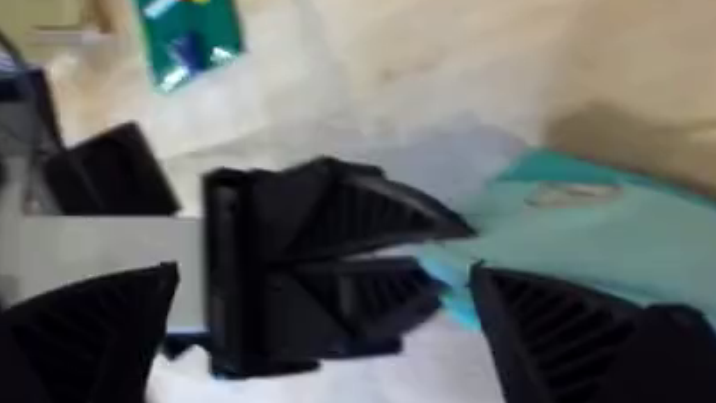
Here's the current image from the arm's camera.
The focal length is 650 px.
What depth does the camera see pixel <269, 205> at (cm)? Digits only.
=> 30.7
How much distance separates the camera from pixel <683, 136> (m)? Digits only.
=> 0.266
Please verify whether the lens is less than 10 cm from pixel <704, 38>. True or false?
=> false
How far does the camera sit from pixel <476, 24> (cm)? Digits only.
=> 32.9
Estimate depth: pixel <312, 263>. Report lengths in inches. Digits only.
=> 11.5
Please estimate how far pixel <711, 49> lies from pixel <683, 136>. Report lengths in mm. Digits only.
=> 34
